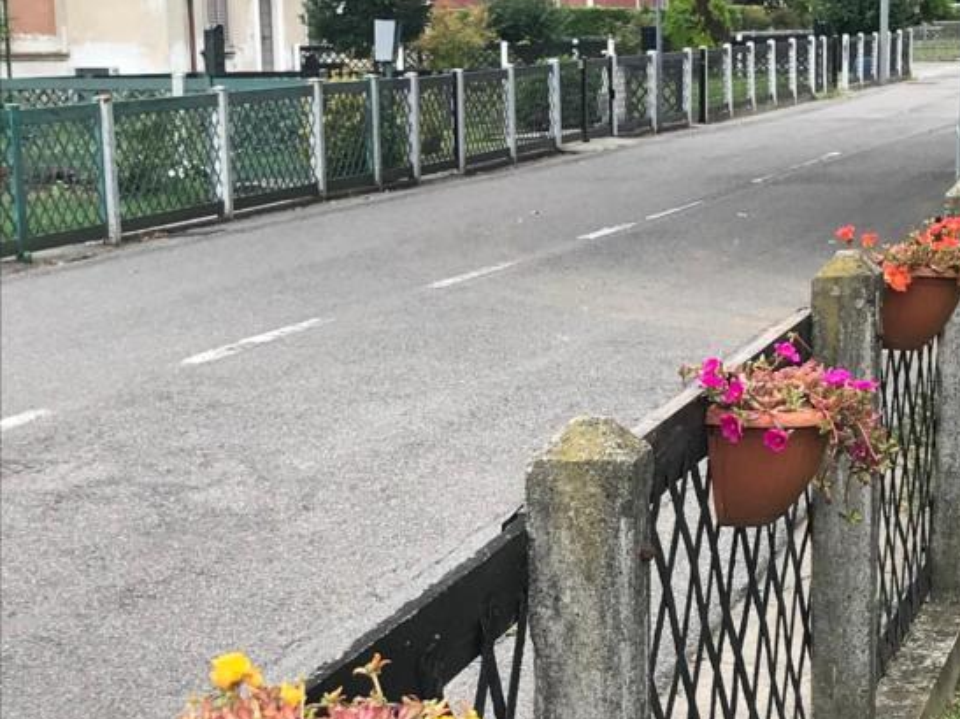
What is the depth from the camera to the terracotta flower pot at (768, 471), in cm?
403.5
